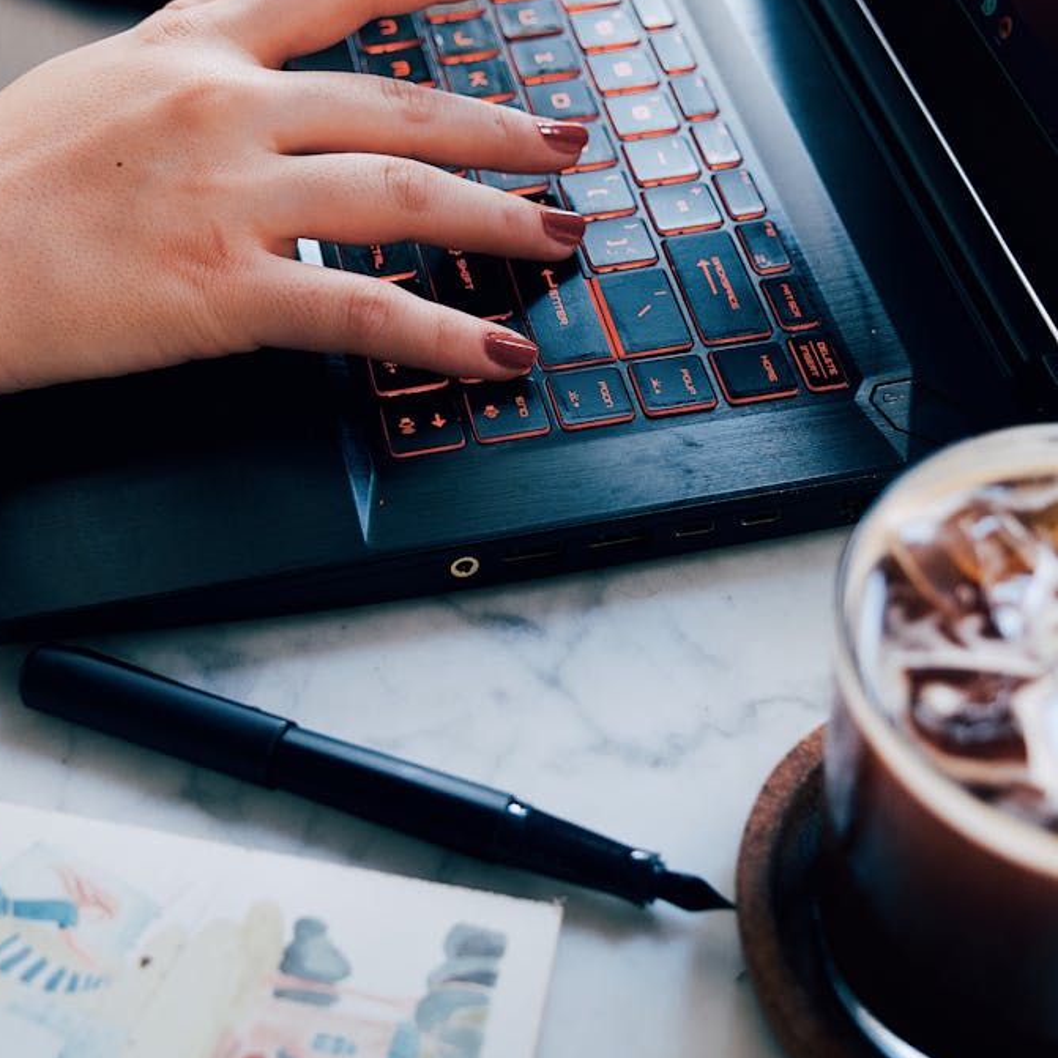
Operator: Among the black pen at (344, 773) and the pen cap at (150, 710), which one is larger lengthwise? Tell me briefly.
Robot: The black pen is the bigger object.
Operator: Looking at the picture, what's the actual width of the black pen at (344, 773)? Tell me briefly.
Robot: It measures about 1.4 centimetres.
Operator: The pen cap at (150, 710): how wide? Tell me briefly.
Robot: About 1.6 centimetres, judging by the image.
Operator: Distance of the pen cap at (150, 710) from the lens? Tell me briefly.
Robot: I'd estimate 53.4 centimetres.
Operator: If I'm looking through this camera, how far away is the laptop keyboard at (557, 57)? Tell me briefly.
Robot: The camera is 66.7 centimetres from the laptop keyboard at (557, 57).
